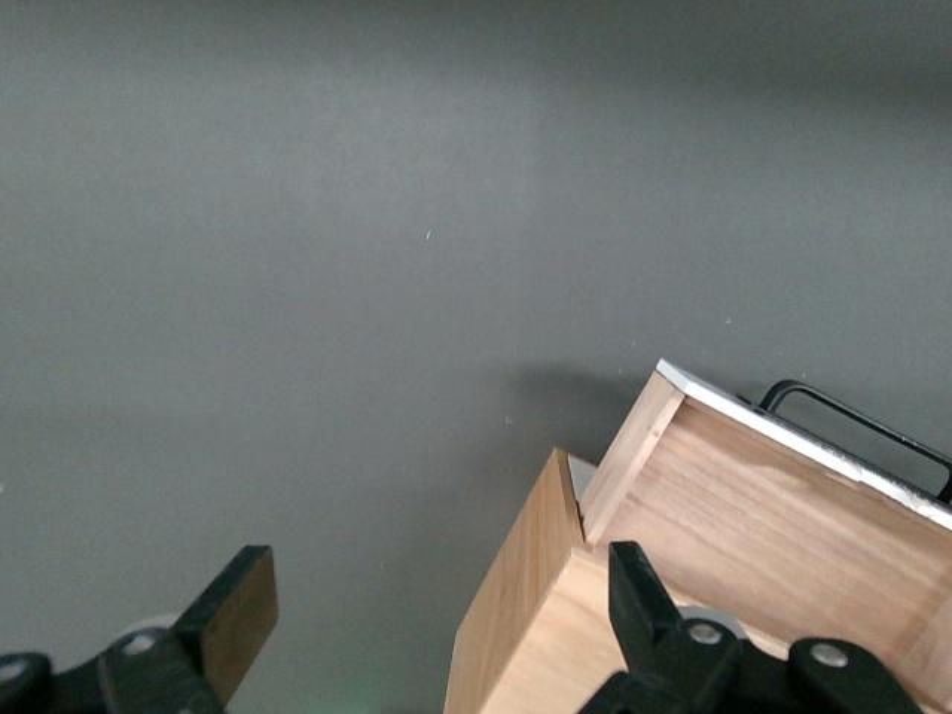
In the wrist camera, up or down from the end effector centerline, how far is the black handle? Answer in a sentence.
Move 2.0 cm up.
Estimate how far from the lens the black handle is. Tell me briefly.
Close to 41.8 cm.
How far left or right of the fingertips is the black handle? Tell me briefly.
22.9 cm right, roughly.
